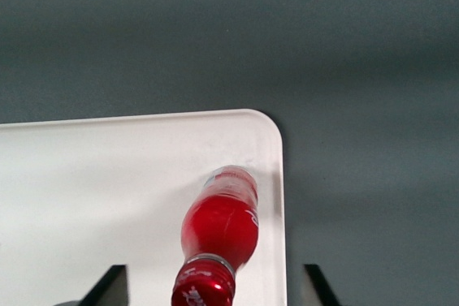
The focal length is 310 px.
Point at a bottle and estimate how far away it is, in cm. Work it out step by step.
Position in the image: (219, 234)
Edges: (181, 242), (252, 253)
Size in pixels = √((252 − 181)² + (253 − 242)²) = 72 px
Physical size ≈ 4.3 cm
Depth = focal length × physical size ÷ size in pixels = 310 × 4.3 ÷ 72 = 18.5 cm
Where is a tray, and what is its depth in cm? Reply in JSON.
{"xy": [73, 197], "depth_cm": 32.0}
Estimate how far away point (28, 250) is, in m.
0.333
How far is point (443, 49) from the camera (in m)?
0.280
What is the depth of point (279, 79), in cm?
29.1
